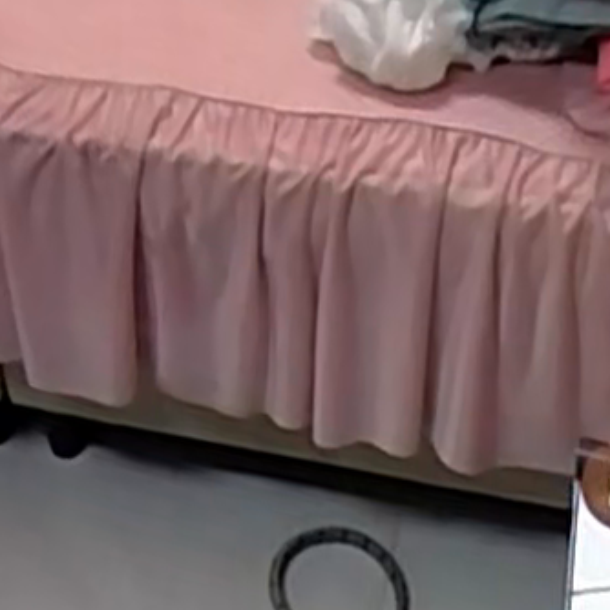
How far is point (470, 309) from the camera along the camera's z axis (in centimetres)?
107.4

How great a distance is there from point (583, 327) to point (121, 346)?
41.2 centimetres

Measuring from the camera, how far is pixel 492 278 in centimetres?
104.6

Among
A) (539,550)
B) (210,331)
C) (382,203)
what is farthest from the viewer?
(539,550)

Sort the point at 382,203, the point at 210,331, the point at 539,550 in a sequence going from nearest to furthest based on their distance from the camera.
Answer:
the point at 382,203, the point at 210,331, the point at 539,550

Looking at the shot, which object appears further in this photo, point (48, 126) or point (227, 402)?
point (227, 402)

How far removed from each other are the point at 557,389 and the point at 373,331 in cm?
16.0

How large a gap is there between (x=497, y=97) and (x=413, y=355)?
230 millimetres

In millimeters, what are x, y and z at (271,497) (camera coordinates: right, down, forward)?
(-37, 207, 1408)

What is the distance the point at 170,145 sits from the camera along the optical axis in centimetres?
103.4

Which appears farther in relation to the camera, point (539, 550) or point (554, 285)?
point (539, 550)

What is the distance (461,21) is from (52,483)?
713 millimetres

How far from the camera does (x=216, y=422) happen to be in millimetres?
1253

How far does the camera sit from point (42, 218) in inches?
43.78

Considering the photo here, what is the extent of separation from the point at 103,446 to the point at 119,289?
354 mm

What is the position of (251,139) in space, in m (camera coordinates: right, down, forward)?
(-0.043, -0.132, 1.027)

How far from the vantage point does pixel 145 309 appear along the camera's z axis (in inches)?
45.09

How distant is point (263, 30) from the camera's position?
1183mm

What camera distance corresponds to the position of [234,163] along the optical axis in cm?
103.5

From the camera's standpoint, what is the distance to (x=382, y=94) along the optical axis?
1.08 meters

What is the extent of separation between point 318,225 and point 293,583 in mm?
439

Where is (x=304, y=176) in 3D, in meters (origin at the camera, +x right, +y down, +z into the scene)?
(-0.001, -0.103, 1.030)
